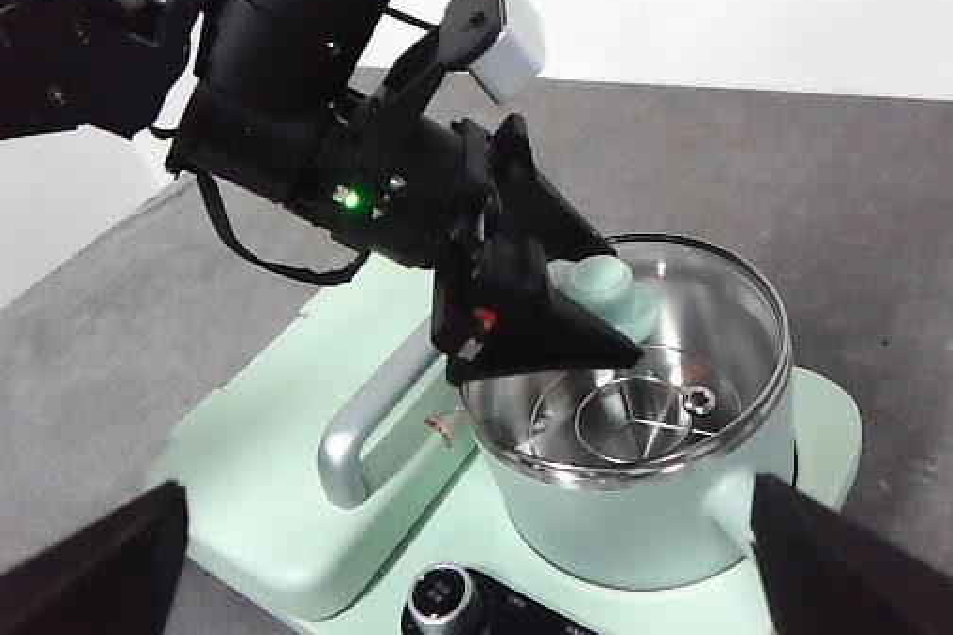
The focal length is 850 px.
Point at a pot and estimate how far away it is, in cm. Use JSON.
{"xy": [624, 469], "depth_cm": 34.4}
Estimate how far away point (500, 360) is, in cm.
35.1
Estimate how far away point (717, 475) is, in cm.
35.1
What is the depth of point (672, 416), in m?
0.425
